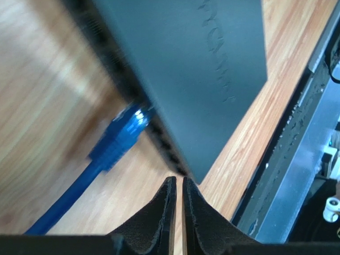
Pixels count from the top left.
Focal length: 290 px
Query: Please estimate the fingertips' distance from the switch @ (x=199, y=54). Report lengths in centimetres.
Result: 6.7 cm
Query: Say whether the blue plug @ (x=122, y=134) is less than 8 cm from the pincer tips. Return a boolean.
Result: true
